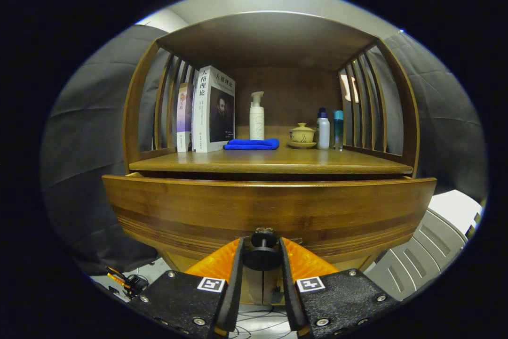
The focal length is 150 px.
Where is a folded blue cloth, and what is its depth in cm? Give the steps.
Location: (252, 144)
Opposite edges: (226, 144), (279, 144)
Span in pixels = 279 - 226 = 53 px
Actual span ~ 14.1 cm
Depth = focal length * actual span / span in pixels = 150 * 14.1 / 53 = 39.9 cm
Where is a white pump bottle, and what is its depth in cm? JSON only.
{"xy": [257, 118], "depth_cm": 41.7}
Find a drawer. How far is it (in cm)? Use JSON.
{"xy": [266, 211], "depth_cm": 14.6}
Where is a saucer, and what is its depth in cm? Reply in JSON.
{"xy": [302, 146], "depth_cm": 41.3}
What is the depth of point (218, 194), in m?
0.14
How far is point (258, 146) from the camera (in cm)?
38.8
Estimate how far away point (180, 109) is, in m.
0.35
